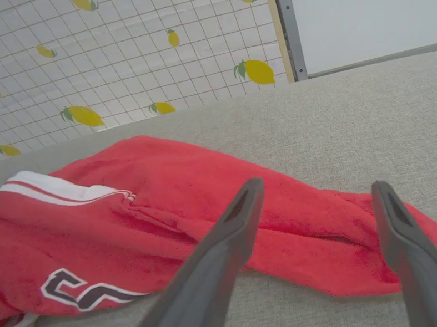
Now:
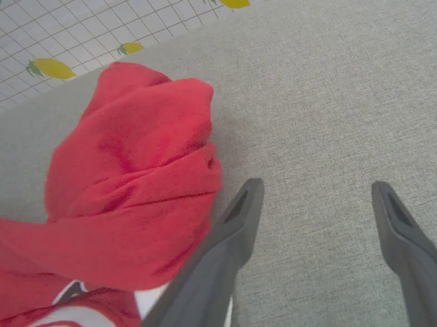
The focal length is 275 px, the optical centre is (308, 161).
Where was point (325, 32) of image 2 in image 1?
[350, 111]
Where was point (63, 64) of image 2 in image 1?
[95, 113]
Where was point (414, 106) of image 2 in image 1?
[432, 180]
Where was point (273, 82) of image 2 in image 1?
[304, 148]
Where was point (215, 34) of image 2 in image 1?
[252, 104]
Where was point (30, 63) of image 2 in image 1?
[65, 109]
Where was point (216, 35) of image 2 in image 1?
[252, 105]
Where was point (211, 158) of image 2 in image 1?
hidden
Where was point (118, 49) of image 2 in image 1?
[150, 106]
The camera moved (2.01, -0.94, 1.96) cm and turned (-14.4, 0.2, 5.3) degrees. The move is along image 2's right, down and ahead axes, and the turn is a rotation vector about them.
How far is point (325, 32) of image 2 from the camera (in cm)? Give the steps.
Same point in image 1: (350, 111)
Lens distortion: small
Without the rotation = (350, 111) rotated by (14.4, -0.2, -5.3) degrees = (344, 31)
Parallax in x = 344 − 325 = 19 px
Pixels from centre = 344 − 308 = 36 px
Depth = (focal length × move right − pixels from centre × move ahead) / parallax = (275 × 2.01 − 36 × 1.96) / 19 = (552.75 − 70.56) / 19 = 482.19 / 19 = 25.4 cm
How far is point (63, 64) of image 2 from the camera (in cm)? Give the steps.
Same point in image 1: (95, 113)
Lens distortion: too large to triangulate
Estimated depth ≈ 79.0 cm
